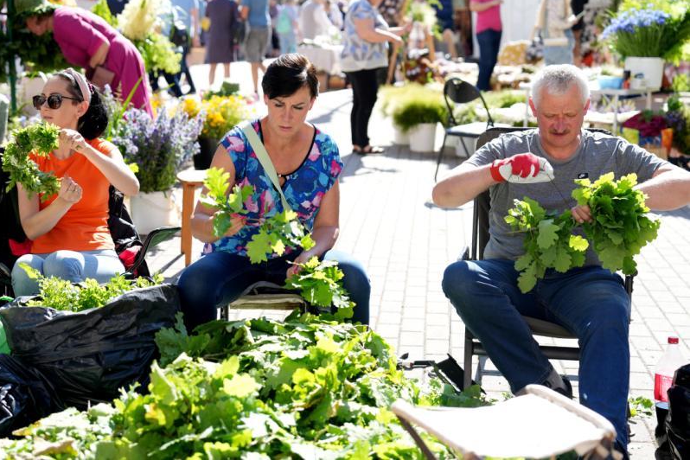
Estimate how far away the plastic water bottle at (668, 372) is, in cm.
374.4
